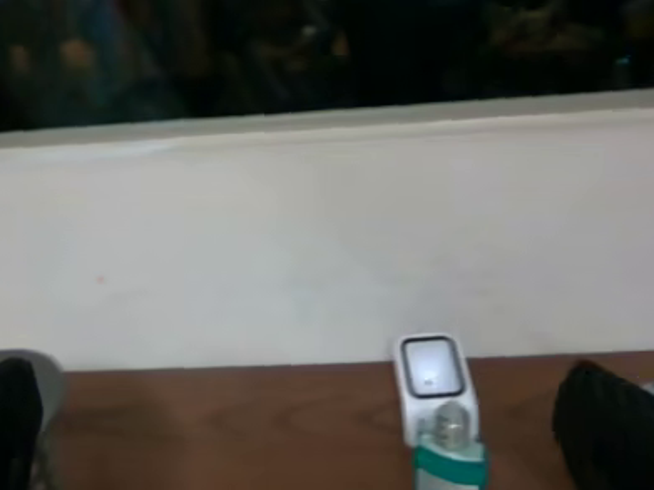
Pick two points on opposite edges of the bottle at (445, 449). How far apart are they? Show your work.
Real size ≈ 6.4 cm
Edges: (415, 449), (484, 449)
Apparent size = 484 − 415 = 69 px
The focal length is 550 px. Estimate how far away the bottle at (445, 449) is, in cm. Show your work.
Depth = focal length × real size / apparent size = 550 × 6.4 / 69 = 51.0 cm
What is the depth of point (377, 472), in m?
0.65
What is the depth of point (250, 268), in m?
0.75
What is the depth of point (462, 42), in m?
0.66
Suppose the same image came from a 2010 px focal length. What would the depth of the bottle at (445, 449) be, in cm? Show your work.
Depth = focal length × real size / apparent size = 2010 × 6.4 / 69 = 186.4 cm
